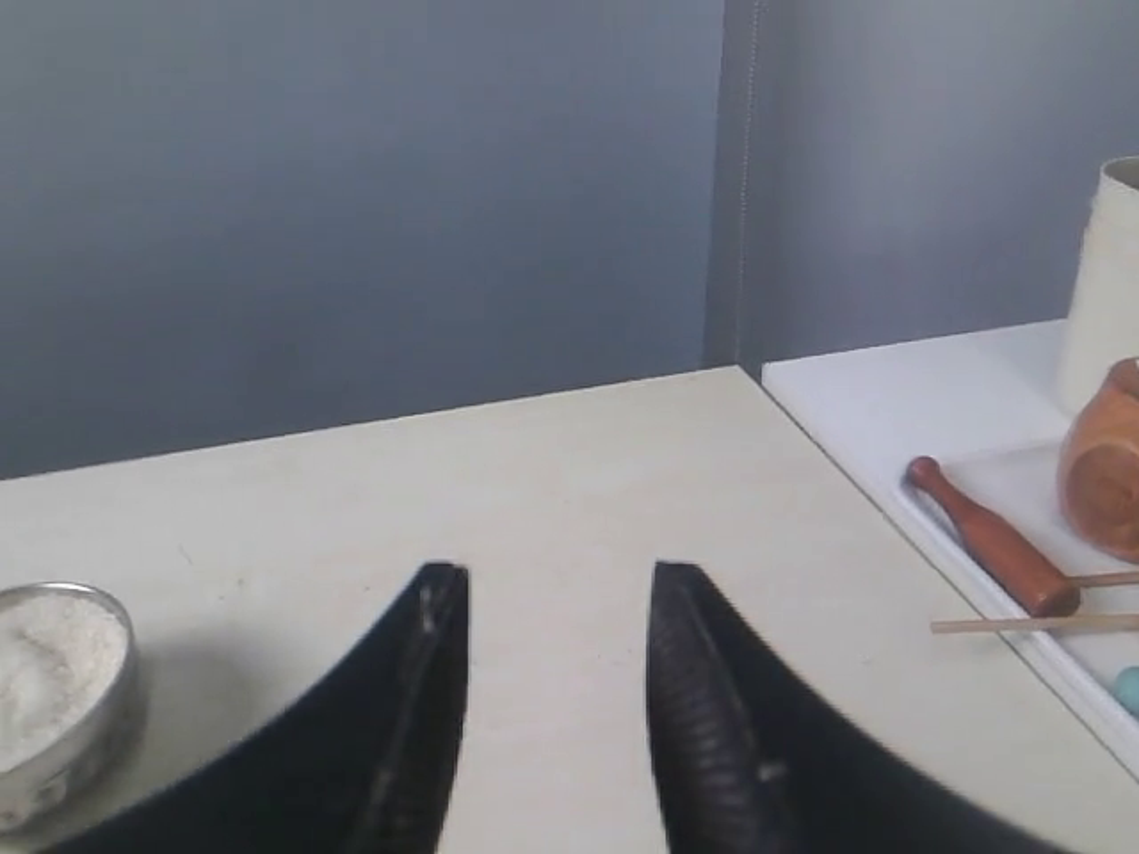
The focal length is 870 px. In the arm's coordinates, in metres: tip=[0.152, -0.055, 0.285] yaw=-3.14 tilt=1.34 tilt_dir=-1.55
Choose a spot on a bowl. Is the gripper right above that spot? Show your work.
Bowl: at (48, 765)
Spot straight below the gripper: below the image
Error right in the image ≈ -0.249 m
Error up in the image ≈ 0.162 m
Image right, in the arm's axes = (cos(yaw), sin(yaw)) = (cos(-3.14), sin(-3.14)) = (-1.000, -0.002)
Image up, in the arm's axes = (-sin(yaw), cos(yaw)) = (0.002, -1.000)
Move = error right × image right + error up × image up = -0.249 × (-1.000, -0.002) + 0.162 × (0.002, -1.000) = (0.249, -0.162) m
New position = tip + move = (0.152, -0.055) + (0.249, -0.162) = (0.401, -0.217) m
Distance to move = √(0.249² + (-0.162)²) = 0.297 m
Lined up (within 0.02 m)? 0.297 ≥ 0.02, so no
